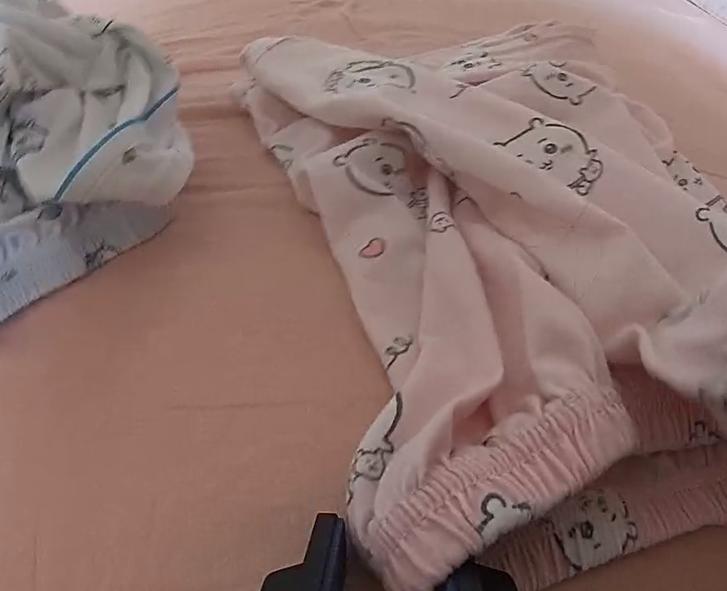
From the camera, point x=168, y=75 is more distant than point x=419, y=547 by 119 millimetres.
